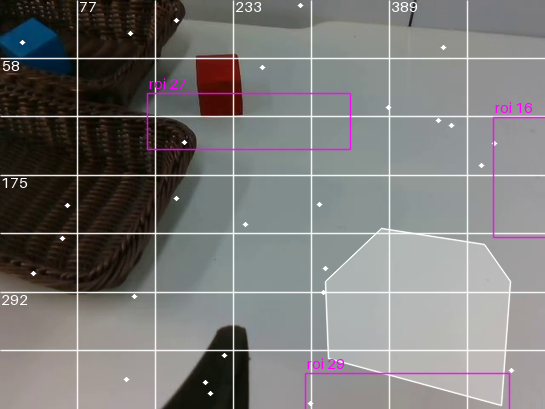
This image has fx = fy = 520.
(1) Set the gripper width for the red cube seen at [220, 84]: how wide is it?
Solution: 5 cm
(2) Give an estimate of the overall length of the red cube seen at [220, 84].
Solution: 7 cm
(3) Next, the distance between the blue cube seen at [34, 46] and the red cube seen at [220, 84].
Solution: 21 cm
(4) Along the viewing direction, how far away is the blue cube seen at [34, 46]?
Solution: 57 cm
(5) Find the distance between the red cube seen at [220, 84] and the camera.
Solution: 56 cm
